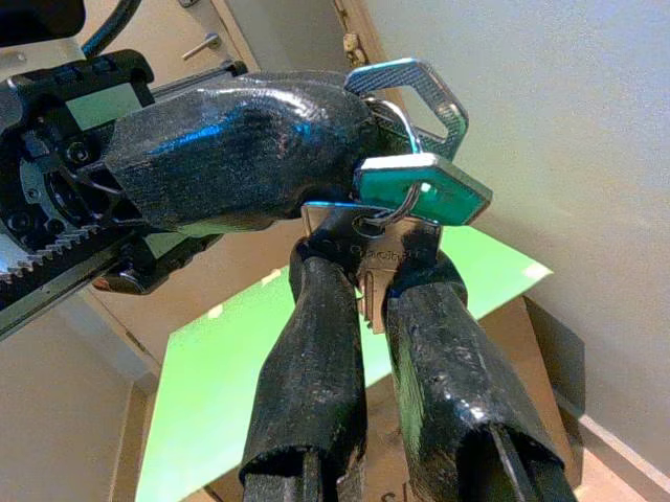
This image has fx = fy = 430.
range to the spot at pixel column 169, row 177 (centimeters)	9.1
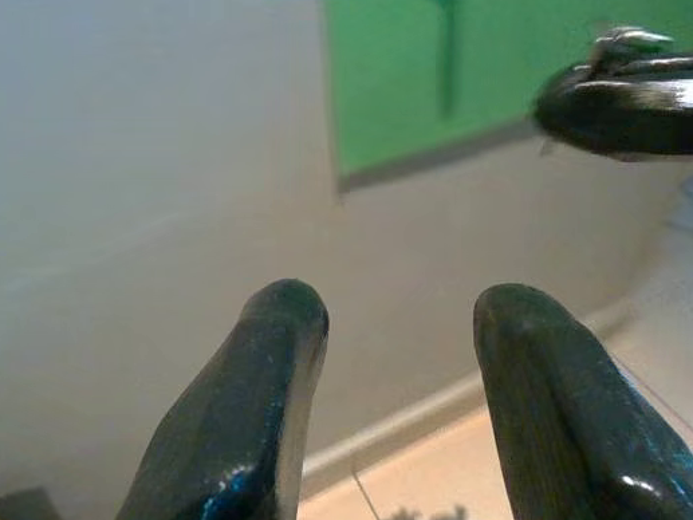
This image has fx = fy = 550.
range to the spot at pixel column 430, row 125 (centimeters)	48.4
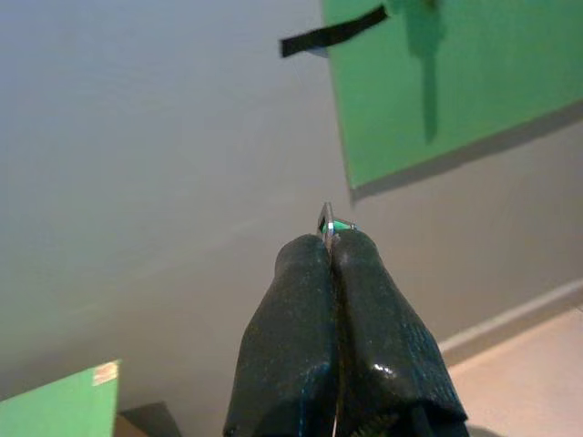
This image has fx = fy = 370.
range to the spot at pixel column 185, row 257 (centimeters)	45.3
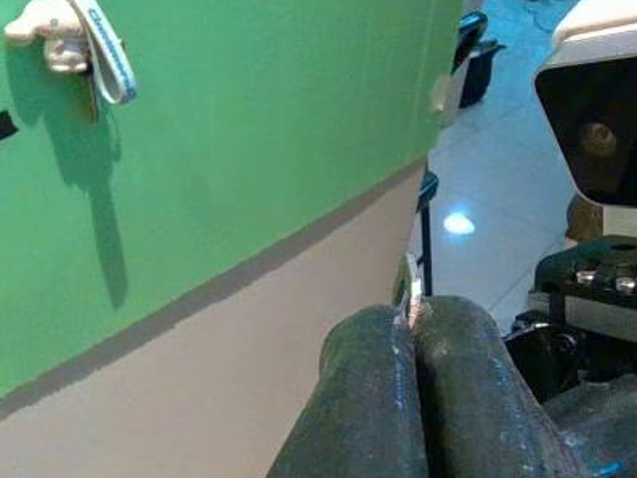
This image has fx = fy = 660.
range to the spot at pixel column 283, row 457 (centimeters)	6.8
